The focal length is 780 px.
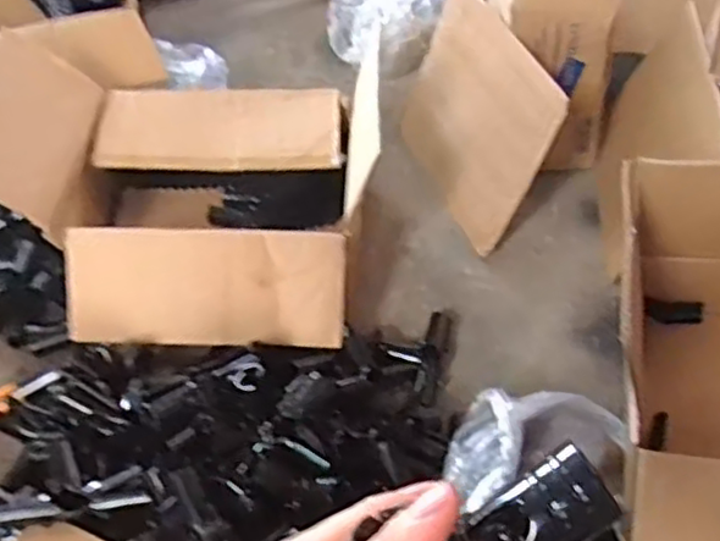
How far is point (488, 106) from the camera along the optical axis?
1056 millimetres

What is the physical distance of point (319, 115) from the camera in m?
1.095

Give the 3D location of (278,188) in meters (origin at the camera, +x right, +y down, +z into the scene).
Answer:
(-0.104, -0.109, 1.089)

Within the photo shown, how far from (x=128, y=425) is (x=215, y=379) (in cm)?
9.5

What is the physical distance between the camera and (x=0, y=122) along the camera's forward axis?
0.992 m

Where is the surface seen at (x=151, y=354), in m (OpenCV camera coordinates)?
(-0.244, 0.104, 0.973)

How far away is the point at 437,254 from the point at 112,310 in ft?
1.395

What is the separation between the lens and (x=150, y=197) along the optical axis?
1.098 meters

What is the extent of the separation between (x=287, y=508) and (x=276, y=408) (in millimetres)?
112

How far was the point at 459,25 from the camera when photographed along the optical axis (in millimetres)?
1105

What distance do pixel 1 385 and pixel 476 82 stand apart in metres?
0.723

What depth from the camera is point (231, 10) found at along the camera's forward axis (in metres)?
1.558

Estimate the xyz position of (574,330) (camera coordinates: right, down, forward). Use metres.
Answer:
(0.281, 0.079, 0.978)

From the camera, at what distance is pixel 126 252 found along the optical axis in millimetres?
925

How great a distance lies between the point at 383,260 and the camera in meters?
1.103

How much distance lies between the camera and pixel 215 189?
1.103m
